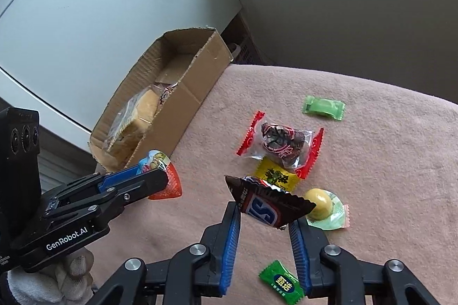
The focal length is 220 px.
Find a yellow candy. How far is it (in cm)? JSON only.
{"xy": [276, 177], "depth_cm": 21.7}
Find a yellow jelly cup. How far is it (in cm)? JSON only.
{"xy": [322, 205], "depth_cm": 18.3}
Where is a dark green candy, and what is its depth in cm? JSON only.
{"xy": [282, 283], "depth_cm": 17.7}
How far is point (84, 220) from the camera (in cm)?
9.1
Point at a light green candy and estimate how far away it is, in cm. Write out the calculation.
Position in the image: (325, 108)
Edge pixels: (303, 102), (344, 112)
Span in the image = √((344 - 303)² + (112 - 102)²) = 42 px
Physical span ≈ 4.9 cm
Distance from the camera = focal length · physical span / span in the image = 220 · 4.9 / 42 = 25.7 cm
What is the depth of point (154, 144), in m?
0.26
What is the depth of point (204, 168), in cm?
26.3
